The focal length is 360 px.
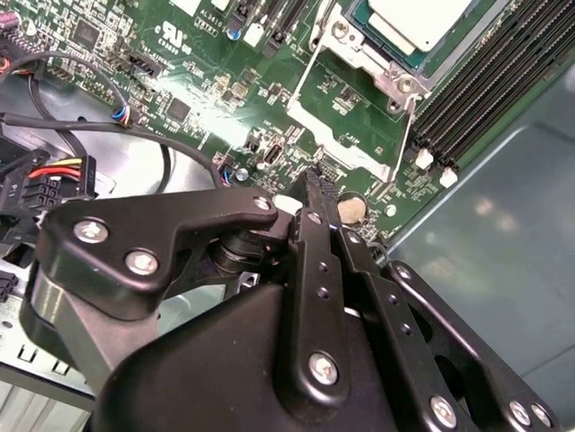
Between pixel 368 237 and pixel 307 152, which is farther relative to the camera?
pixel 368 237

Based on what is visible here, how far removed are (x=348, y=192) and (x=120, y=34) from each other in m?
0.158

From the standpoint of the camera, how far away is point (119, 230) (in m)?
0.074

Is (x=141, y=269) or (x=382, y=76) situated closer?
(x=141, y=269)

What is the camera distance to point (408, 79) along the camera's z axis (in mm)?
190

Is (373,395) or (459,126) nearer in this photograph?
(373,395)

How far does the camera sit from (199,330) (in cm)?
6.7

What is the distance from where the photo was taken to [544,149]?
180mm

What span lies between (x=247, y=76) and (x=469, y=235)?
15.6 centimetres

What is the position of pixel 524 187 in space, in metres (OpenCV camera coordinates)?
(0.122, -0.014, 0.181)

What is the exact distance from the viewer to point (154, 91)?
0.201 m

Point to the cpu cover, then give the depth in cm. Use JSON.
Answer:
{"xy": [340, 151], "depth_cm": 21.6}

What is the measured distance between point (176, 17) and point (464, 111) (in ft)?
0.546

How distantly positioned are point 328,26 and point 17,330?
8.82 inches

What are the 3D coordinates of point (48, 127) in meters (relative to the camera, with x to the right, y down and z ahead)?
(-0.129, -0.047, 0.190)

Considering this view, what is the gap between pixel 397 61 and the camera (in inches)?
7.38

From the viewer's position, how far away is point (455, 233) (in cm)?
20.7

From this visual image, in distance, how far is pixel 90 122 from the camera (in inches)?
7.72
